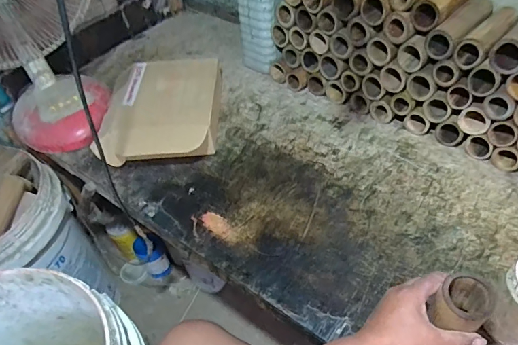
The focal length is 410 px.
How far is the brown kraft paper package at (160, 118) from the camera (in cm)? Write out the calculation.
Edges: (103, 116), (219, 115)
Physical size ≈ 25.7 cm
Apparent size = sqrt((219 - 103)^2 + (116 - 115)^2) = 116 px
Depth = focal length * physical size / apparent size = 410 * 25.7 / 116 = 90.8 cm
